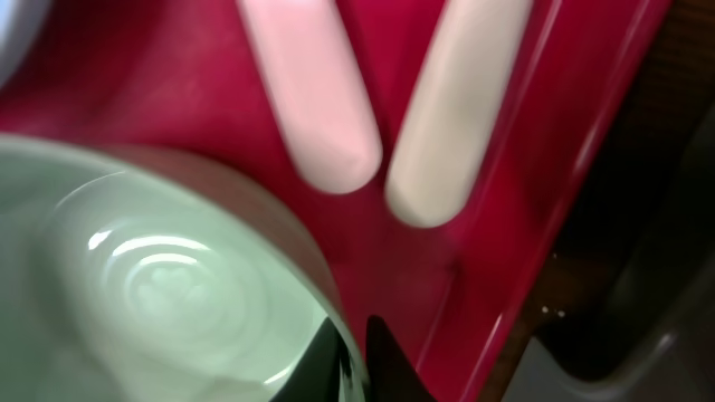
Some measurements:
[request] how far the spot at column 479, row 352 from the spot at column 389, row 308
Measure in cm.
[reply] 3.0
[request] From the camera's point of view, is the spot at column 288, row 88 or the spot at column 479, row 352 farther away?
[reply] spot at column 479, row 352
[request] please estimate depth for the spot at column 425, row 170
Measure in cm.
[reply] 9.1
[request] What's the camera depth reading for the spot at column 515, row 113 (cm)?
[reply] 9.3
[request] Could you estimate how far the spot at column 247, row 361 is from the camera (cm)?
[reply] 12.3
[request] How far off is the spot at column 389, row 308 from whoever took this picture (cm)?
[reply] 11.6
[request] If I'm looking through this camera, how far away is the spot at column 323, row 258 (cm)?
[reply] 10.6
